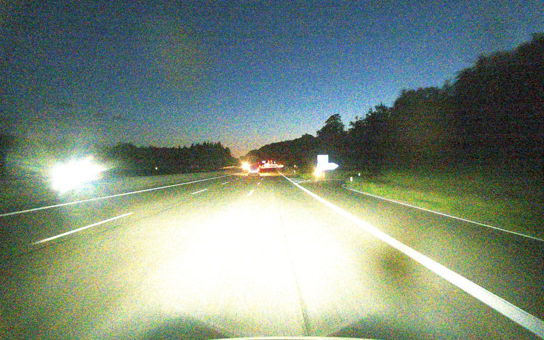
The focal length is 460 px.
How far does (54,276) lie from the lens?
21.0 feet

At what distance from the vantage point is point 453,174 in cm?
2961

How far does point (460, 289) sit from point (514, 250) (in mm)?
3705

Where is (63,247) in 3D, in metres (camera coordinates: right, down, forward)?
(-4.12, 1.48, 8.87)

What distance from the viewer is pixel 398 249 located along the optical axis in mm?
9016

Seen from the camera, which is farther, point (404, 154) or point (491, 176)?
point (404, 154)

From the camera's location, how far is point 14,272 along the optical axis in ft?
21.9

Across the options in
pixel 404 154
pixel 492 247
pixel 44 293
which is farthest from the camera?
pixel 404 154

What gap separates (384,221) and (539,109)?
15104 mm

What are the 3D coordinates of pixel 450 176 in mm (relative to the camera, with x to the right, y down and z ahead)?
(11421, 591, 30102)

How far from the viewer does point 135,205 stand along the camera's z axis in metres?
18.8

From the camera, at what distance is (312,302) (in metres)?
5.28

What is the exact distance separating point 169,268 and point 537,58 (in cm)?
2263

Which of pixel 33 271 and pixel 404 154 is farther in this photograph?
pixel 404 154

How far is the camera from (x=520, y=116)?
2680 cm

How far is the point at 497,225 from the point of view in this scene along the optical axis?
13.0 m

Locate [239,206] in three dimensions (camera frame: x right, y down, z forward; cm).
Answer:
(-152, 154, 1872)

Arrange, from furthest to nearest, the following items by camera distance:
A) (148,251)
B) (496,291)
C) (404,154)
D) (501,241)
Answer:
(404,154) > (501,241) > (148,251) > (496,291)

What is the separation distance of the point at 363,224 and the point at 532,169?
12.8m

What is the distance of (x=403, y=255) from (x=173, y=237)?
4.99m

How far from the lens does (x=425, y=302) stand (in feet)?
17.7

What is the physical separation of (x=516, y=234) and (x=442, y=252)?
153 inches
